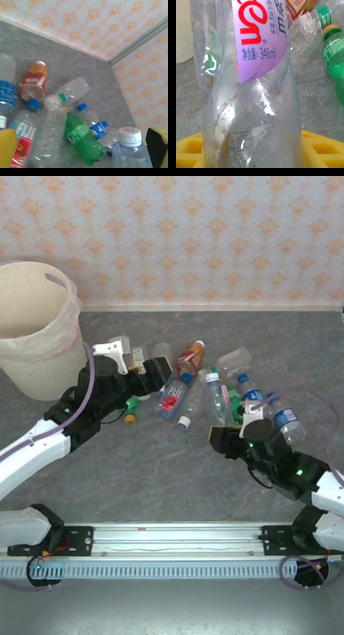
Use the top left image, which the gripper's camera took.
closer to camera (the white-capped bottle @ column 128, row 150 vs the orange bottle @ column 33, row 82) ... The white-capped bottle.
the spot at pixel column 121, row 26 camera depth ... 64.4 cm.
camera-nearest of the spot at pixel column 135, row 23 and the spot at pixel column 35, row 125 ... The spot at pixel column 35, row 125.
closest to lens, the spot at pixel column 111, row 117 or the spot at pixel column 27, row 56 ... The spot at pixel column 27, row 56.
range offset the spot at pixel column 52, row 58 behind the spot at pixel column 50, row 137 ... 20.9 cm.
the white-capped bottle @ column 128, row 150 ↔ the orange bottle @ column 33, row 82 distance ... 23.0 cm.
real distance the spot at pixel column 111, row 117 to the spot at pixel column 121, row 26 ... 41.8 cm.
